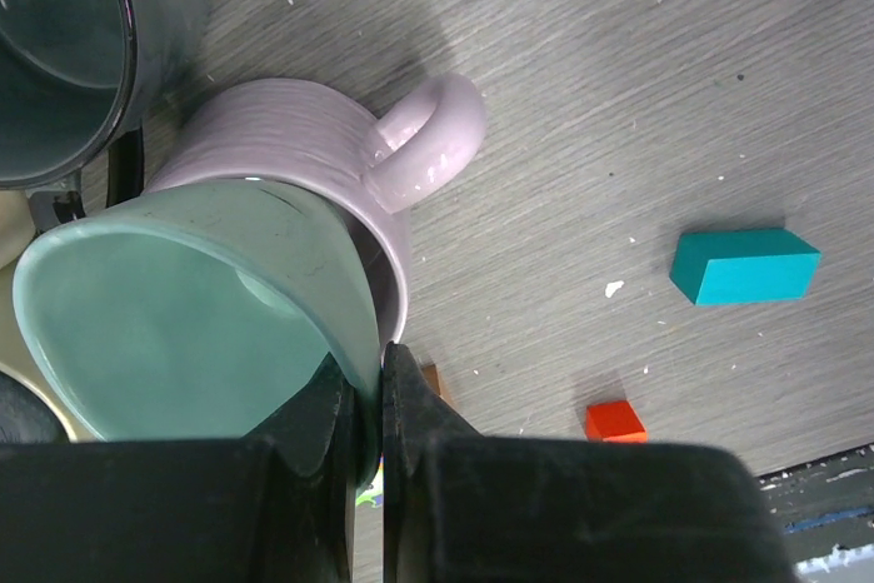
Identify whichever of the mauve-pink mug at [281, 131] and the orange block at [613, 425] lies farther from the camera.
the orange block

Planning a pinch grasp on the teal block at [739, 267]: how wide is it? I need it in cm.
3.3 cm

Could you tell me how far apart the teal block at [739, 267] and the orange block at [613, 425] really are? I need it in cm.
11.0 cm

